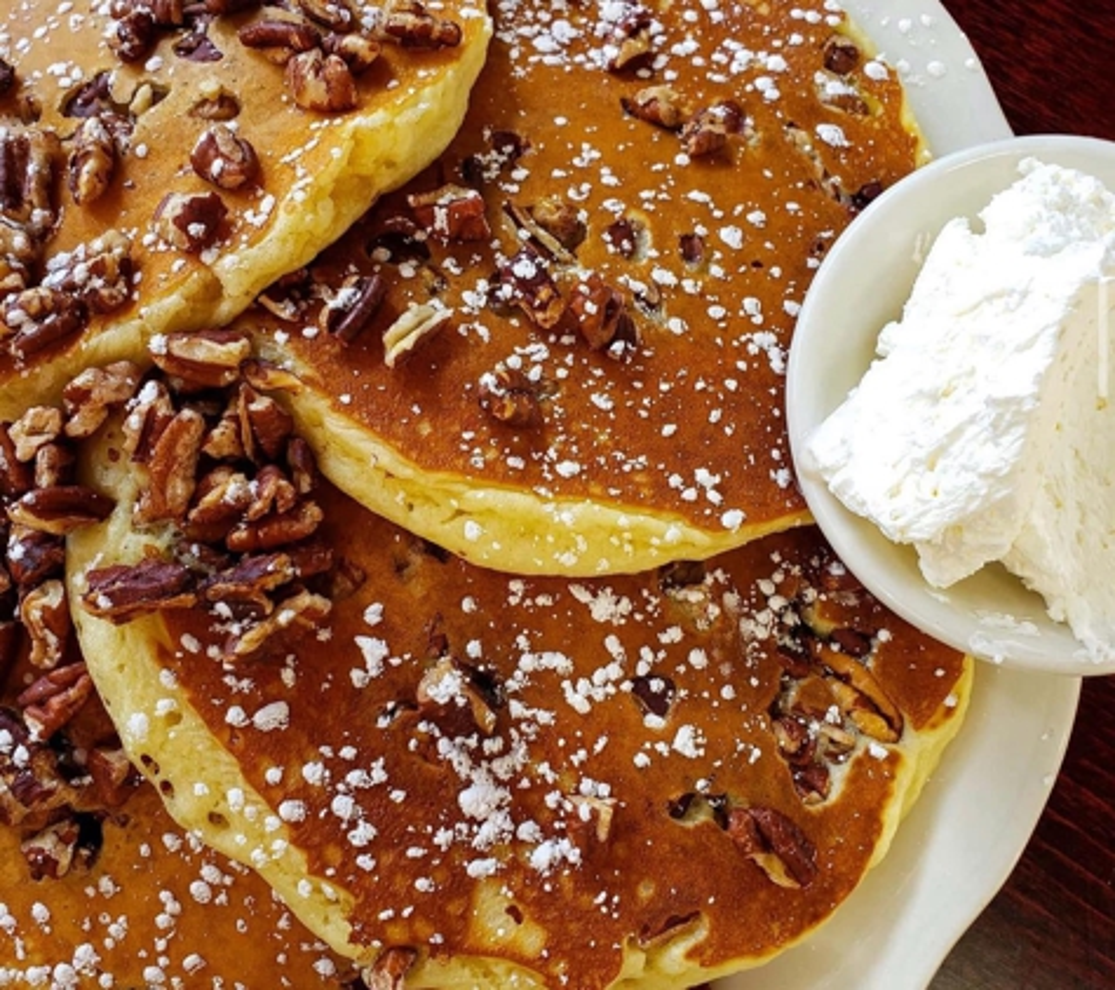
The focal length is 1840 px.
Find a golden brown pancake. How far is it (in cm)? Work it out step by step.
Pixel: (498, 726)
Opposite edges: (76, 613), (893, 824)
Size in the image = √((893 − 76)² + (824 − 613)²) = 844 px
True size ≈ 14.3 cm
Distance from the camera = focal length × true size ÷ size in the image = 1840 × 14.3 ÷ 844 = 31.2 cm
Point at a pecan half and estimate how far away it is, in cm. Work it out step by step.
Pixel: (172, 470)
Opposite edges: (153, 521), (191, 409)
Size in the image = √((191 − 153)² + (521 − 409)²) = 118 px
True size ≈ 1.9 cm
Distance from the camera = focal length × true size ÷ size in the image = 1840 × 1.9 ÷ 118 = 29.6 cm
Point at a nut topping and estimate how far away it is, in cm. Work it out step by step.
Pixel: (59, 510)
Opposite edges: (8, 512), (111, 505)
Size in the image = √((111 − 8)² + (512 − 505)²) = 103 px
True size ≈ 1.7 cm
Distance from the camera = focal length × true size ÷ size in the image = 1840 × 1.7 ÷ 103 = 30.4 cm
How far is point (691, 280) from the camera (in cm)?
32.4
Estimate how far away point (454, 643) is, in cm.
31.4
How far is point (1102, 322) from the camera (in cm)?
30.5
